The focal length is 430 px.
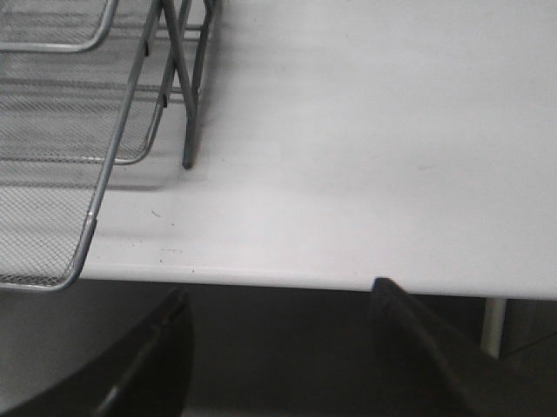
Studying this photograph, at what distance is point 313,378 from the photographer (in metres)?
0.966

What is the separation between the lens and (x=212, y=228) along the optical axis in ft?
1.354

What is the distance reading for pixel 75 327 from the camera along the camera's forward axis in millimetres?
1048

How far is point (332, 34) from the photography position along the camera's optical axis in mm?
541

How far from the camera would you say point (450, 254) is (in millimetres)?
394

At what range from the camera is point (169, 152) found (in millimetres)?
457

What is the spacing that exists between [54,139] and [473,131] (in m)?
0.443

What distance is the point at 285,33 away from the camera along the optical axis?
543 mm

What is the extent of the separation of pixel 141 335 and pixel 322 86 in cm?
45.0

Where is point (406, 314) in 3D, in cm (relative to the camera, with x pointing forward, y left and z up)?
(9.2, -2.8, -2.5)

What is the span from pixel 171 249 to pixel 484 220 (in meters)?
0.298

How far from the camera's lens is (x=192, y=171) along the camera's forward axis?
0.445 meters

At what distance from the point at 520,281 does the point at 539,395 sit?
1.203ft

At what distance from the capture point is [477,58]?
51.5 centimetres

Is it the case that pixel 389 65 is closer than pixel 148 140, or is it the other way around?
pixel 148 140

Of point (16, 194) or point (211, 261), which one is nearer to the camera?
point (211, 261)

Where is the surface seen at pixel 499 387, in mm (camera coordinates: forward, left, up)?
(66, -34, -29)

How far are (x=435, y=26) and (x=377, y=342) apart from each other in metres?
0.533

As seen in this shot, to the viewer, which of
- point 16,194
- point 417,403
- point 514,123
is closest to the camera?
point 417,403

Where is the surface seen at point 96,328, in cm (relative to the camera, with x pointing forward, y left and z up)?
(104.4, 43.4, -31.5)

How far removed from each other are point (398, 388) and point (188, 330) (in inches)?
1.96

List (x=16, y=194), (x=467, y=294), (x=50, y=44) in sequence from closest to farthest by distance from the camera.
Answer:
(x=50, y=44)
(x=467, y=294)
(x=16, y=194)
